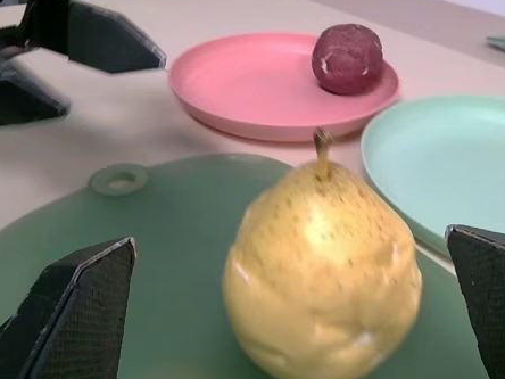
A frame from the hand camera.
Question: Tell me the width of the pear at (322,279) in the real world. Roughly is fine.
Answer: 7cm.

